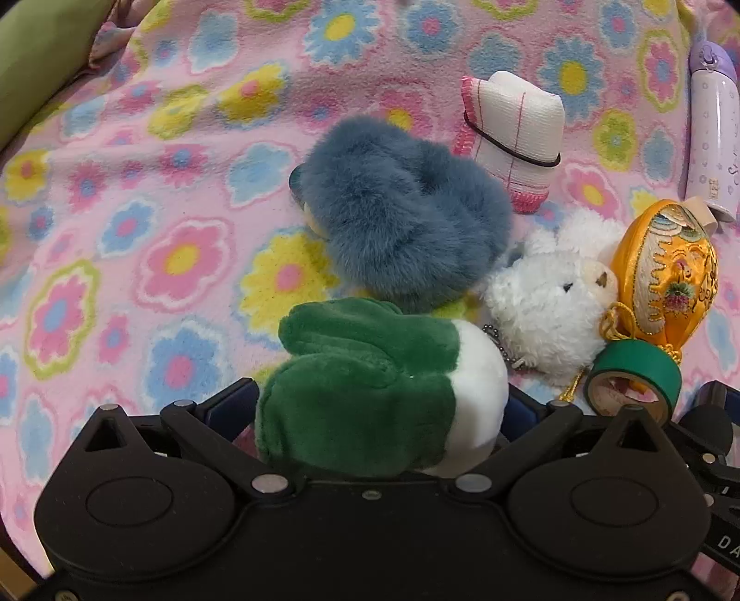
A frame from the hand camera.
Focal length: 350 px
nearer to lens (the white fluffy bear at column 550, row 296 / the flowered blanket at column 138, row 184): white fluffy bear
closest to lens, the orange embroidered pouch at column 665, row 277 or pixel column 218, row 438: pixel column 218, row 438
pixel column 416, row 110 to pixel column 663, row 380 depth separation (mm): 133
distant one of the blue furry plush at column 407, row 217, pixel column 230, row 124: pixel column 230, row 124
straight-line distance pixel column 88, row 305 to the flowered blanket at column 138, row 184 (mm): 99
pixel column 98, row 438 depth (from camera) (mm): 64
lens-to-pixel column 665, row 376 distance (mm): 98
